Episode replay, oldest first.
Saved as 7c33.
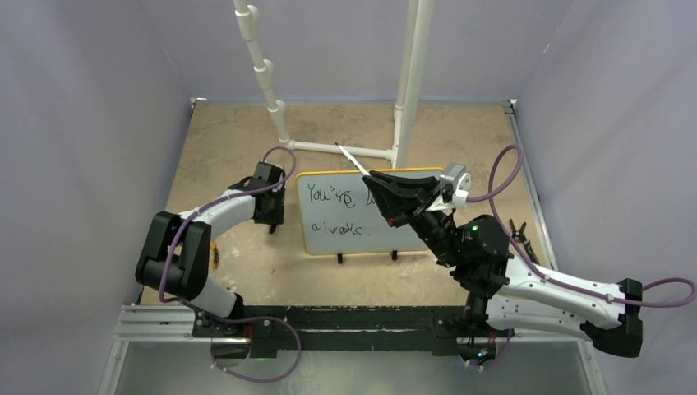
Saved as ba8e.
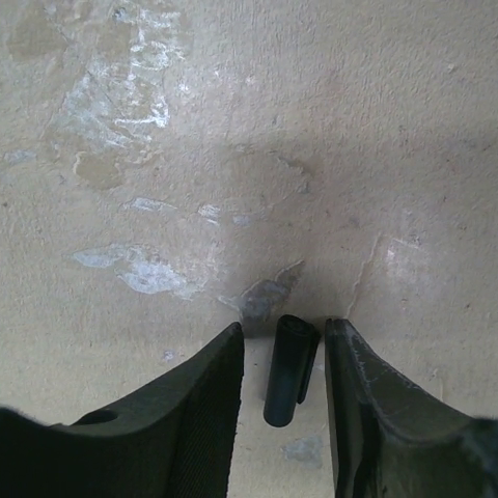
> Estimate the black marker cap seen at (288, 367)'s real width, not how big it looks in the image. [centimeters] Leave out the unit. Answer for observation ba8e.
1.4
